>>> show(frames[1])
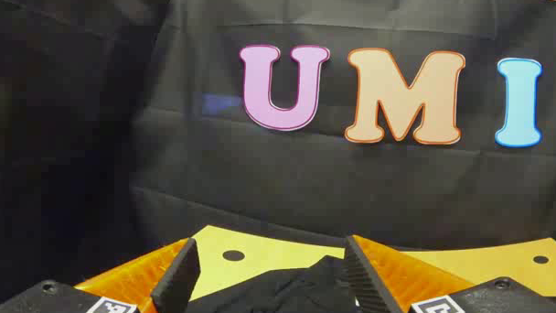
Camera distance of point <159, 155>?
39.2 inches.
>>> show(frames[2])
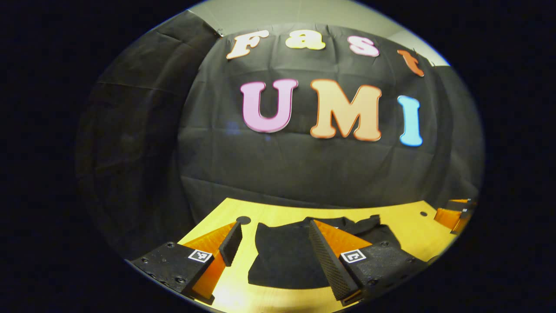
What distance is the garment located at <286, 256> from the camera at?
9.7 inches.
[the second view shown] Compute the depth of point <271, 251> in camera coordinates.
10.6 inches.
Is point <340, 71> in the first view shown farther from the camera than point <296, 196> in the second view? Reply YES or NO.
YES.
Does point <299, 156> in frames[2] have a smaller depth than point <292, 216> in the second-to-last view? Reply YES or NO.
YES.
